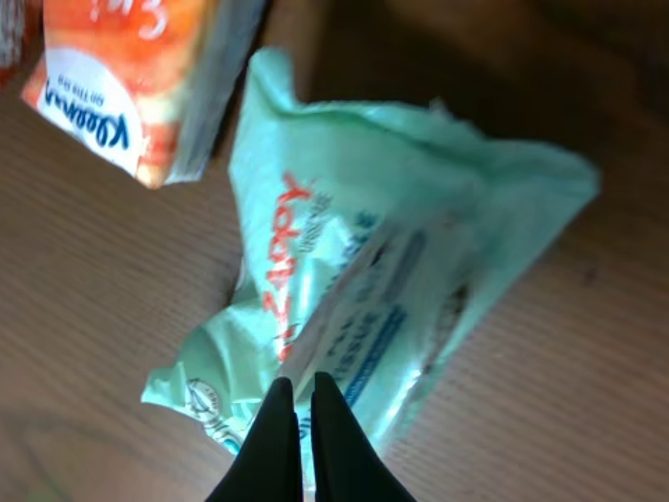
When you look at this photo, can you tell me which of the two, the spot at pixel x=317, y=131 or the spot at pixel x=227, y=463, is positioned farther away from the camera that took it? Use a full sentence.
=> When the spot at pixel x=317, y=131 and the spot at pixel x=227, y=463 are compared by camera distance, the farther is the spot at pixel x=227, y=463.
When you look at this photo, can you tell me which of the two, the spot at pixel x=186, y=112 or the spot at pixel x=131, y=480, is positioned farther away from the camera that took it? Use a full sentence.
=> When the spot at pixel x=186, y=112 and the spot at pixel x=131, y=480 are compared by camera distance, the farther is the spot at pixel x=131, y=480.
When you look at this photo, can you tell me which of the two, the spot at pixel x=296, y=186 or the spot at pixel x=481, y=442, is positioned farther away from the camera that took it? Use a full sentence.
=> When the spot at pixel x=296, y=186 and the spot at pixel x=481, y=442 are compared by camera distance, the farther is the spot at pixel x=481, y=442.
From this vantage point, how far off is the spot at pixel x=254, y=308? Use millimetres. Use a full sentence.
=> The camera is separated from the spot at pixel x=254, y=308 by 112 mm.
Work out how far the spot at pixel x=131, y=480 is from the spot at pixel x=254, y=308. Use millimetres. Use a full sentence.
=> The straight-line distance between the spot at pixel x=131, y=480 and the spot at pixel x=254, y=308 is 143 mm.
